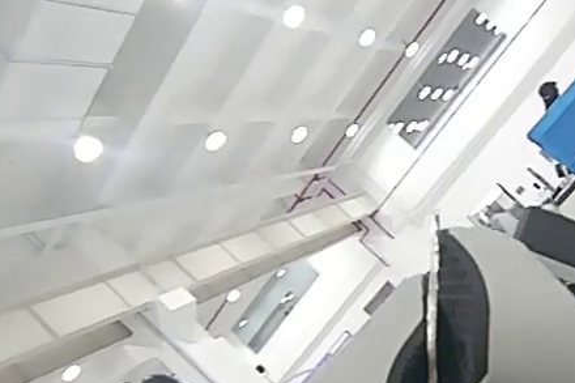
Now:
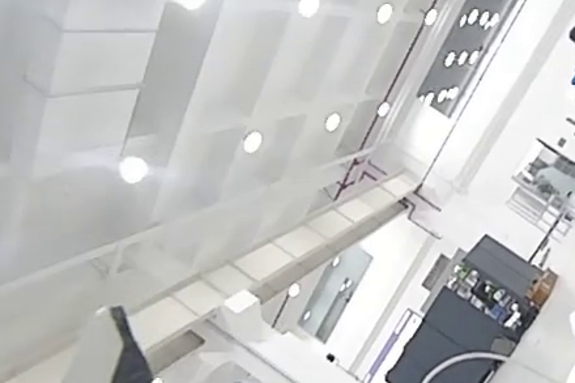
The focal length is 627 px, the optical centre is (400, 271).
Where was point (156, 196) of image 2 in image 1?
[106, 179]
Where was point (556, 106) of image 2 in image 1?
[518, 155]
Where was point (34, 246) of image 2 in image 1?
out of view
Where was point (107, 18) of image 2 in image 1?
out of view
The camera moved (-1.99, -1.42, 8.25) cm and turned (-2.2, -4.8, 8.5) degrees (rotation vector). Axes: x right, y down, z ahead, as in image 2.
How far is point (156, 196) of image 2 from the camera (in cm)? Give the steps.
In image 1: (106, 179)
Lens distortion: too large to triangulate
Depth by eye ≈ 536.7 cm
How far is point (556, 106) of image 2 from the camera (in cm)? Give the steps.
In image 1: (518, 155)
Lens distortion: small
With the camera's turn undone = (518, 155) rotated by (2.2, 4.8, -8.5) degrees = (554, 107)
Disparity in x = 554 − 556 = -2 px, too small to triangulate
Depth by eye ≈ 729.0 cm
